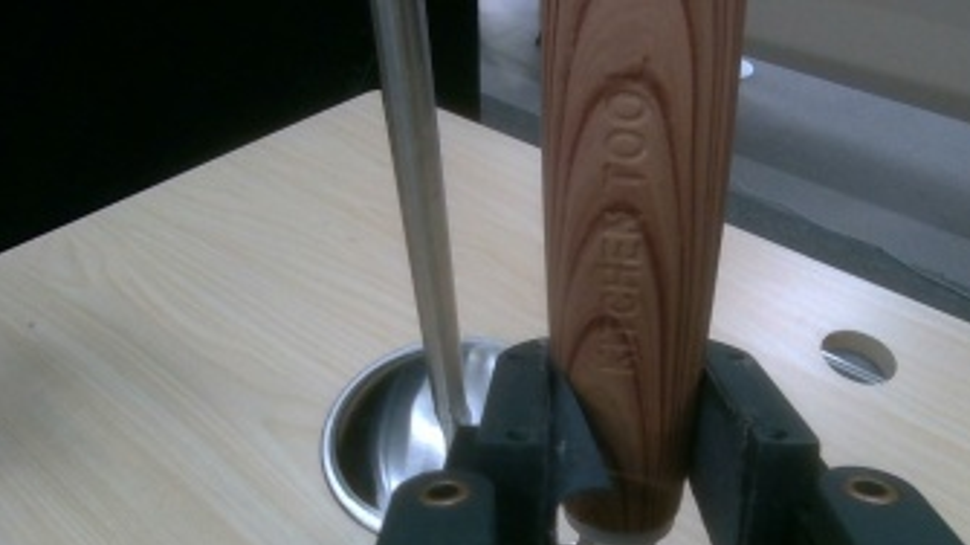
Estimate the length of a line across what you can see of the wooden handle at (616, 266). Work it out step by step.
Actual size: about 2.3 cm
Endpoints: (548, 266), (716, 266)
Apparent size = 716 - 548 = 168 px
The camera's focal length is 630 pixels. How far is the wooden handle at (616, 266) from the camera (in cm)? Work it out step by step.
Distance = focal length * actual size / apparent size = 630 * 2.3 / 168 = 8.6 cm
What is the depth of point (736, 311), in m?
0.436
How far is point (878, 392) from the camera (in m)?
0.391
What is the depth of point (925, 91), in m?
1.204
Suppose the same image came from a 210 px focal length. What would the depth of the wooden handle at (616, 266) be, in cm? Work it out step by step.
Distance = focal length * actual size / apparent size = 210 * 2.3 / 168 = 2.9 cm
